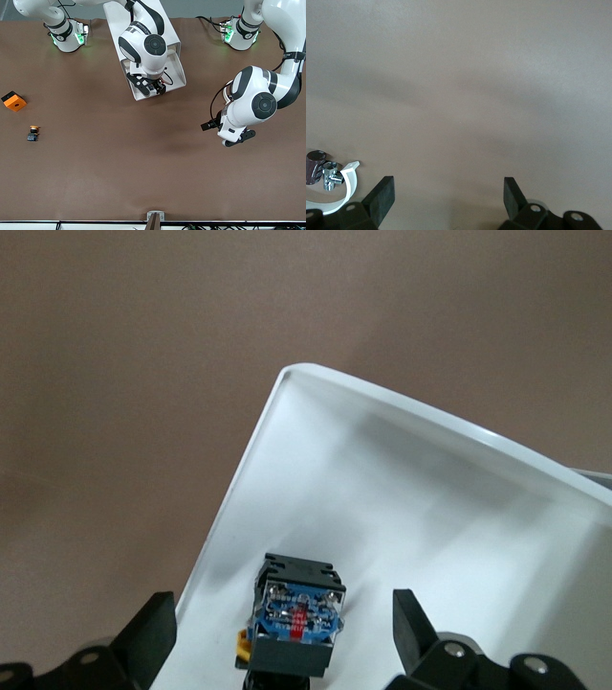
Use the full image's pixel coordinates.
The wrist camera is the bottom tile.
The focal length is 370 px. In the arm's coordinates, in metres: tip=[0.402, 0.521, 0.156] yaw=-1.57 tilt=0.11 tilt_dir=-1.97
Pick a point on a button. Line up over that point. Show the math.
Button: pixel (298, 612)
Spot straight below the gripper: (284, 596)
Gap right in the picture ≈ 0.005 m
Gap up in the picture ≈ 0.004 m
Picture right, in the arm's axes = (cos(yaw), sin(yaw)) = (cos(-1.57), sin(-1.57)) = (0.001, -1.000)
Picture up, in the arm's axes = (-sin(yaw), cos(yaw)) = (1.000, 0.001)
Move = gap right × picture right + gap up × picture up = 0.005 × (0.001, -1.000) + 0.004 × (1.000, 0.001) = (0.004, -0.005) m
Target = tip + move = (0.402, 0.521) + (0.004, -0.005) = (0.406, 0.516) m
Length of the move = √(0.004² + (-0.005)²) = 0.006 m
Lined up before the move (within 0.02 m)? 0.006 < 0.02, so yes
